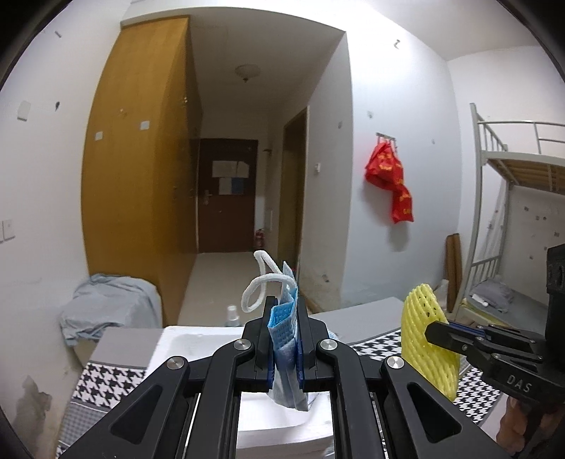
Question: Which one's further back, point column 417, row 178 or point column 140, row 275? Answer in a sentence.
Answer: For point column 417, row 178 versus point column 140, row 275, the deeper object is point column 417, row 178.

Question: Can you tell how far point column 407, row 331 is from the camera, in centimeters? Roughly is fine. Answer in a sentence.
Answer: Relative to the camera, point column 407, row 331 sits at a depth of 16 cm.

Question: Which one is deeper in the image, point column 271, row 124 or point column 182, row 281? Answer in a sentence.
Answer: Of point column 182, row 281 and point column 271, row 124, the one with the larger depth is point column 271, row 124.

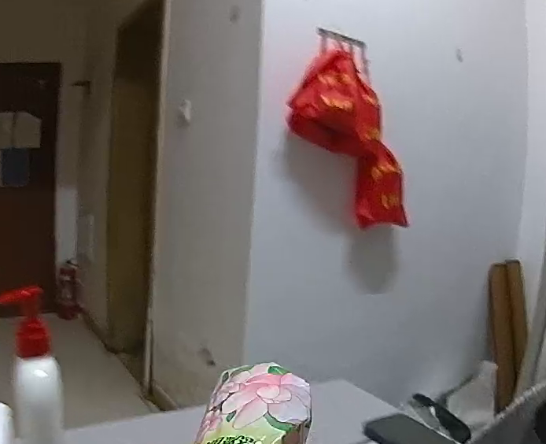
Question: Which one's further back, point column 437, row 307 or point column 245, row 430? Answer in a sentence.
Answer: For point column 437, row 307 versus point column 245, row 430, the deeper object is point column 437, row 307.

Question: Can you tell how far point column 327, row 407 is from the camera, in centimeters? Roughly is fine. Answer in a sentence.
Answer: Relative to the camera, point column 327, row 407 sits at a depth of 62 cm.

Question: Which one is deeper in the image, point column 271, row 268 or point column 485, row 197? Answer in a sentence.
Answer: Of point column 485, row 197 and point column 271, row 268, the one with the larger depth is point column 485, row 197.

